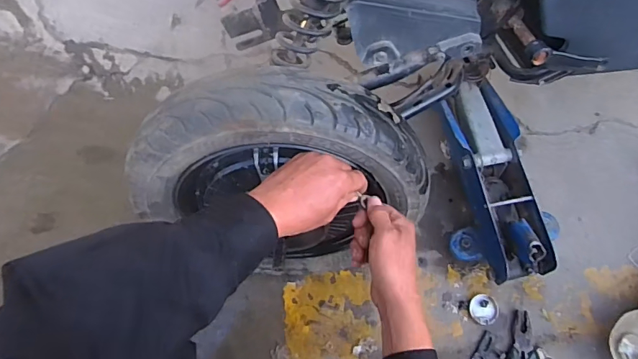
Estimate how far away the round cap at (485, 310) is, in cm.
74.8
